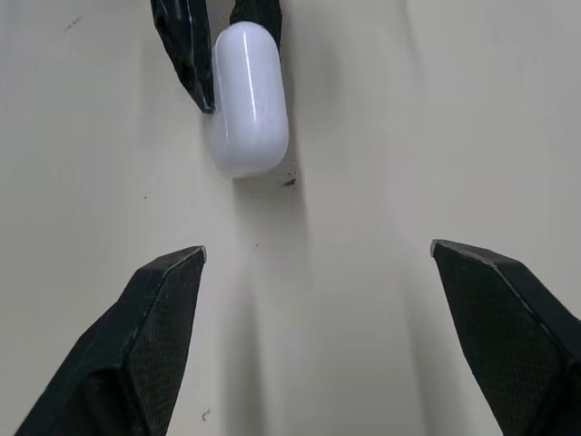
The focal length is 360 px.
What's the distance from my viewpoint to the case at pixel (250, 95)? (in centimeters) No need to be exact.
I'd estimate 12 centimeters.
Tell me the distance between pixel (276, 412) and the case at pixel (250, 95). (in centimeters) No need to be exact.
Close to 12 centimeters.
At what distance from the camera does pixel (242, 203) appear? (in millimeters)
Pixel (242, 203) sits about 170 millimeters away.
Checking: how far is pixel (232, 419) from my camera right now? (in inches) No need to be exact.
6 inches or so.
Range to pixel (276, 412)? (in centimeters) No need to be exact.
15 centimeters or so.
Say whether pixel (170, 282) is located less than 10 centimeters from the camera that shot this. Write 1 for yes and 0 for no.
1
